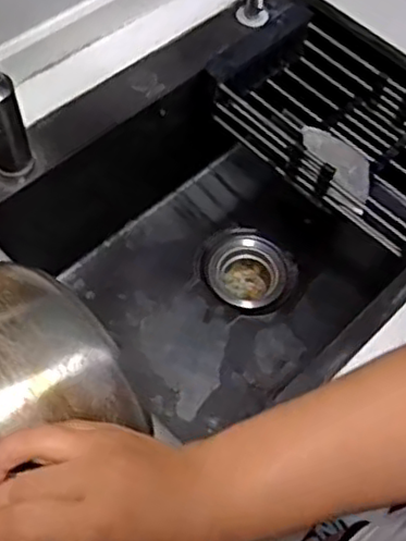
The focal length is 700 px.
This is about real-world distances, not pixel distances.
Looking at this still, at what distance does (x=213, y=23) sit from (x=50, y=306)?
1.840 ft

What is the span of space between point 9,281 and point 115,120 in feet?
1.302

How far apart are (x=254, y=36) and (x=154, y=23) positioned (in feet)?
0.430

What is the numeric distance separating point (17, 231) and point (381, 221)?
0.480 meters

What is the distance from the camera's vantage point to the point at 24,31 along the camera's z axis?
2.785 feet

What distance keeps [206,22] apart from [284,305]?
0.389 meters

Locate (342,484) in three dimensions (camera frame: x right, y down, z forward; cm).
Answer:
(7.7, 11.8, 40.1)

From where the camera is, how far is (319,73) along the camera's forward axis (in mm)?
962

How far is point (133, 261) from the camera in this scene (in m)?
0.943

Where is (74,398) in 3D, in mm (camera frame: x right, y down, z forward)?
(-78, 77, 436)

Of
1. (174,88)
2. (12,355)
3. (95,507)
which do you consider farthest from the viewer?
(174,88)

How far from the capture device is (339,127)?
920 mm

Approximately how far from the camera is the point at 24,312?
45.5 centimetres

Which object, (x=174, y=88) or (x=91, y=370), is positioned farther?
(x=174, y=88)

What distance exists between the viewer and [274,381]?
87.6 cm

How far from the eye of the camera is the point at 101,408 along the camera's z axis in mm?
443

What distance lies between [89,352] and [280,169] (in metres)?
0.483

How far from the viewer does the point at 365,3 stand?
0.948 meters

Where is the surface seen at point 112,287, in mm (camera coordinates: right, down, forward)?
(-118, 22, 921)

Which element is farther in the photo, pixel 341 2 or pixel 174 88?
pixel 341 2

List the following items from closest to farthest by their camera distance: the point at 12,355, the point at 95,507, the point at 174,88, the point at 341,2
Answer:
the point at 95,507 → the point at 12,355 → the point at 174,88 → the point at 341,2

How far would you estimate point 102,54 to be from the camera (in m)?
0.859

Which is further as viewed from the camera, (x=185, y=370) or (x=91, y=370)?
(x=185, y=370)
